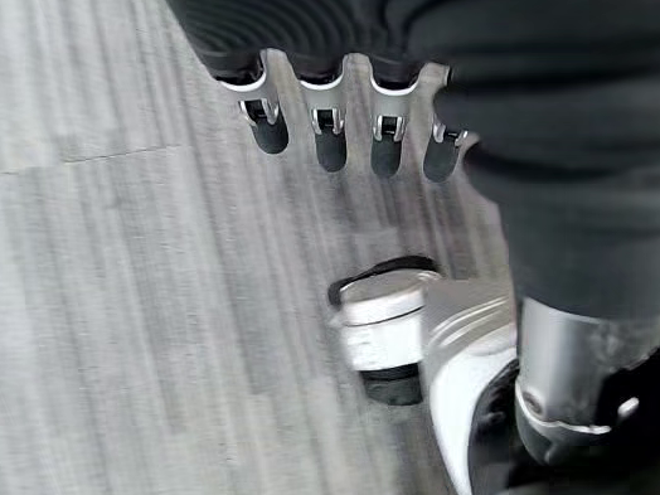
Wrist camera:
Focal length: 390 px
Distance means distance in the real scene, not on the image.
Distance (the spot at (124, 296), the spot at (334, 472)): 41.1 centimeters
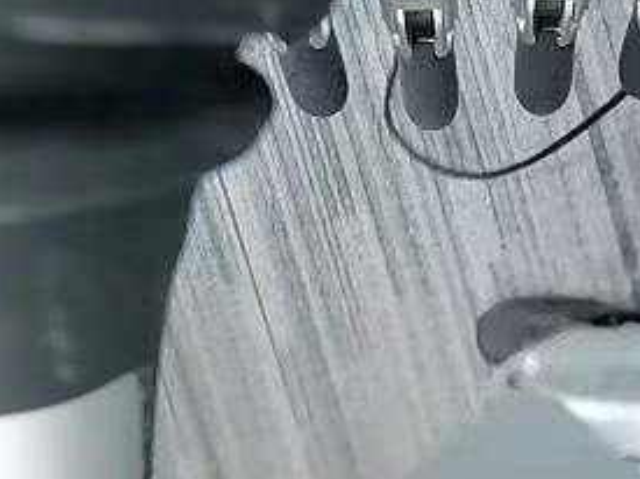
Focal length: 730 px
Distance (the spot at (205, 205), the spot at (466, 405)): 29.2 centimeters
